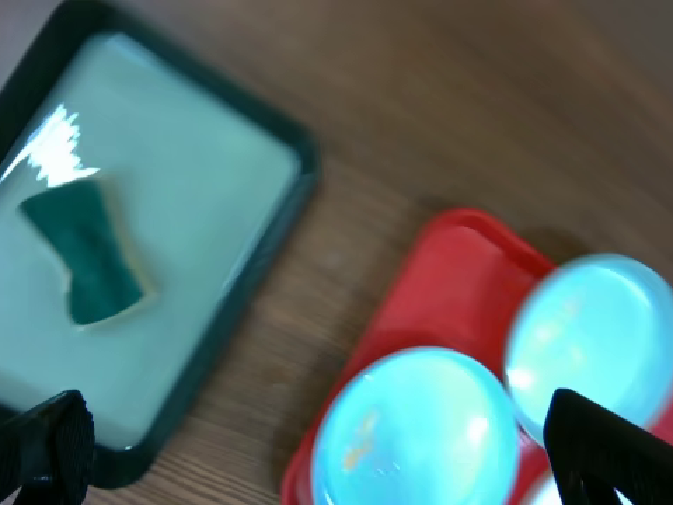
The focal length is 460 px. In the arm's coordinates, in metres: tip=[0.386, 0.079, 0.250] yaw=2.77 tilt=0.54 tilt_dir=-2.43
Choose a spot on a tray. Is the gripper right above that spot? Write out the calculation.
Tray: pixel (473, 271)
Spot straight below the gripper: (223, 303)
Gap right in the picture ~ 0.212 m
Gap up in the picture ~ 0.024 m
Picture right, in the arm's axes = (cos(yaw), sin(yaw)) = (cos(2.77), sin(2.77)) = (-0.932, 0.363)
Picture up, in the arm's axes = (-sin(yaw), cos(yaw)) = (-0.363, -0.932)
Move = gap right * picture right + gap up * picture up = 0.212 * (-0.932, 0.363) + 0.024 * (-0.363, -0.932) = (-0.206, 0.055) m
New position = tip + move = (0.386, 0.079) + (-0.206, 0.055) = (0.180, 0.134) m
Distance to move = sqrt((-0.206)**2 + 0.055**2) = 0.213 m
Lined up (within 0.02 m)? 0.213 >= 0.02, so no
